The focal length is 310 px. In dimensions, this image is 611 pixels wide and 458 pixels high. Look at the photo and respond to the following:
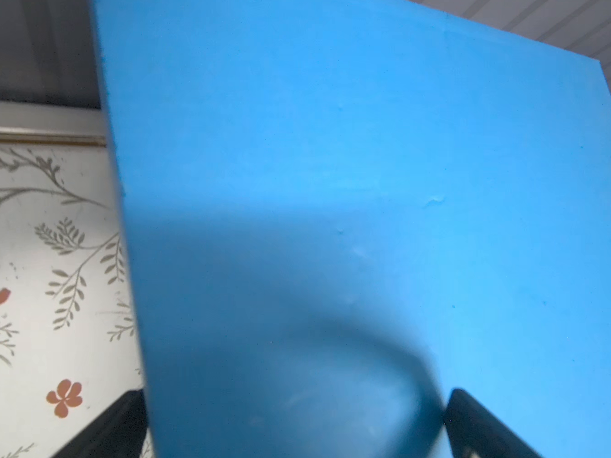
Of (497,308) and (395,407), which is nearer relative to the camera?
(395,407)

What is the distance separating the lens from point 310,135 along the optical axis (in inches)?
3.94

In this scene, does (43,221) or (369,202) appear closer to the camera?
(369,202)

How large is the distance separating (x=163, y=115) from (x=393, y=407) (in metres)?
0.10

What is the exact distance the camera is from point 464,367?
0.363 feet

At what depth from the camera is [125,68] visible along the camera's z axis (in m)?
0.08

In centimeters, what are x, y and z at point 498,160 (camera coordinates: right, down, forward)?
(8.9, -3.0, 14.6)

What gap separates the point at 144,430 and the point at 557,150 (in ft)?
0.75

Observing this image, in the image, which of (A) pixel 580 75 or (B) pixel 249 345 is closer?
(B) pixel 249 345

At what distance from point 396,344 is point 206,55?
10.2cm

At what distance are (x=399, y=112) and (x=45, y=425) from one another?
0.23 m

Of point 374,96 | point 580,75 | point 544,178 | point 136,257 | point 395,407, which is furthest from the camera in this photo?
point 580,75

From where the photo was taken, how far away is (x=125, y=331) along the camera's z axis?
7.35 inches

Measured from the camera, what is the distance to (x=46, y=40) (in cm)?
17.5

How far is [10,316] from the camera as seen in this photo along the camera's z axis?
6.32 inches

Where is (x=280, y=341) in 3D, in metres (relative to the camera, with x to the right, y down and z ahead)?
(-0.007, 0.029, 0.084)

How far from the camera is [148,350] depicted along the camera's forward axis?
69 mm

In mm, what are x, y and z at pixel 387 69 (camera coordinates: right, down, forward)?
(33, -60, 125)

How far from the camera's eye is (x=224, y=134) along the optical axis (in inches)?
3.44

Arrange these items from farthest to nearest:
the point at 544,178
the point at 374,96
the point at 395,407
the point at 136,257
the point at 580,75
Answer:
the point at 580,75, the point at 544,178, the point at 374,96, the point at 395,407, the point at 136,257

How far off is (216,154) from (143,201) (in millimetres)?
23

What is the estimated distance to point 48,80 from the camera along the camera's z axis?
0.657 ft

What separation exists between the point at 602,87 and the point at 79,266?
35.8 cm
